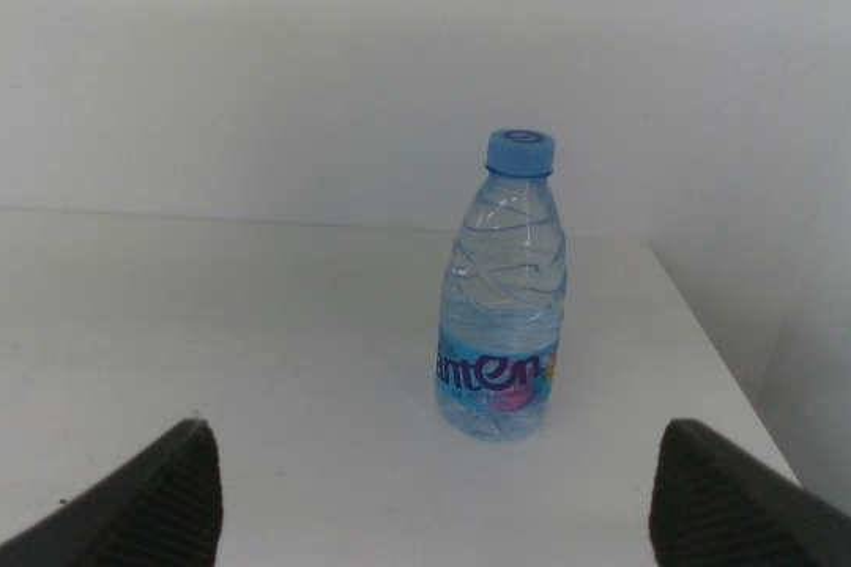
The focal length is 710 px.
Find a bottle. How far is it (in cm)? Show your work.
Pixel: (506, 276)
Endpoints: (486, 439), (522, 131)
Span in the image = sqrt((522 - 486)^2 + (439 - 131)^2) = 310 px
Actual span ≈ 16.7 cm
Depth = focal length * actual span / span in the image = 710 * 16.7 / 310 = 38.2 cm
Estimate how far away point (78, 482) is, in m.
0.358
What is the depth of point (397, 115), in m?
0.601
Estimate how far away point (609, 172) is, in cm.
62.1
